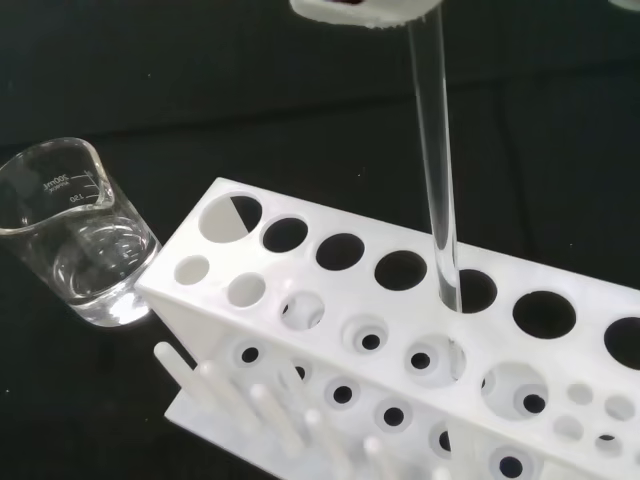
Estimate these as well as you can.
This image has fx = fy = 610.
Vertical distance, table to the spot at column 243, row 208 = 7.6 centimetres.
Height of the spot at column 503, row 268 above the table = 9.0 centimetres.
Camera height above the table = 29.6 centimetres.
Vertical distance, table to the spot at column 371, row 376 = 8.8 centimetres.
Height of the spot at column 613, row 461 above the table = 8.7 centimetres.
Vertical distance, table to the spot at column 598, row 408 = 8.9 centimetres.
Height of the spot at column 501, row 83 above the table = 0.0 centimetres.
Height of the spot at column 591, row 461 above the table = 8.7 centimetres.
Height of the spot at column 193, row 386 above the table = 3.6 centimetres.
